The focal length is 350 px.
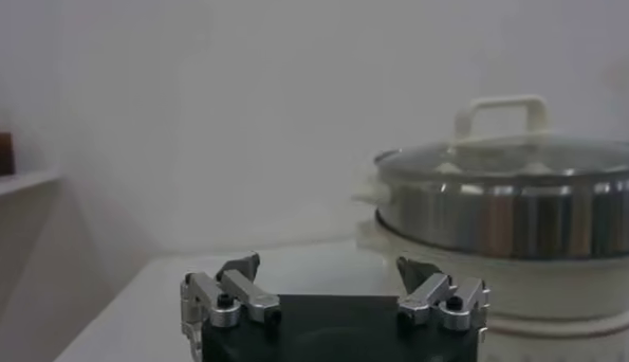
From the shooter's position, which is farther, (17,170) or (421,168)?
(17,170)

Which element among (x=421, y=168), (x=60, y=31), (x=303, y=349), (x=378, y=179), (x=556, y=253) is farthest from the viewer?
(x=60, y=31)

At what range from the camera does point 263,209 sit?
76.7cm

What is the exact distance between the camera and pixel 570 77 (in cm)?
73.8

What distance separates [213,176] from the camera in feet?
2.46

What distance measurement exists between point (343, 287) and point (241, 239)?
291 mm

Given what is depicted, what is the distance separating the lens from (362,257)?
0.68 metres

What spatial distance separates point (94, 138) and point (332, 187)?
0.51 meters

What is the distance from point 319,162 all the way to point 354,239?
7.40 inches

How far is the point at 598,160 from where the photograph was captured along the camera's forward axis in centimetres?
33.9

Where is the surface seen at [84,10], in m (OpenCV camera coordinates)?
(-0.451, -0.334, 0.672)

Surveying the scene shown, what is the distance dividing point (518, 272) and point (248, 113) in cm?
57.1

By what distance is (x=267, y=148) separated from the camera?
74.1 cm

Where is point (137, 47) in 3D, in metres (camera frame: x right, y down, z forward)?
(-0.353, -0.267, 0.690)

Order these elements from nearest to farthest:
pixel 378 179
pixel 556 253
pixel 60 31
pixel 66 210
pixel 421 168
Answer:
pixel 556 253 → pixel 421 168 → pixel 378 179 → pixel 60 31 → pixel 66 210

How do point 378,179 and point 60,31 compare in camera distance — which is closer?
point 378,179

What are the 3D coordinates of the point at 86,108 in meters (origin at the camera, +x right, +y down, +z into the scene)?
(-0.469, -0.148, 0.709)

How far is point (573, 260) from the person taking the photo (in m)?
0.30

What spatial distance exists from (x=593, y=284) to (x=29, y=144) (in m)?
0.95

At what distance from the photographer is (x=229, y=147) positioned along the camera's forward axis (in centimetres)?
73.7

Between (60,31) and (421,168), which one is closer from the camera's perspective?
(421,168)

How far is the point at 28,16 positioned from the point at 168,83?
28.8 cm

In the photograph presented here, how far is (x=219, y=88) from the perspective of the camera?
0.71m
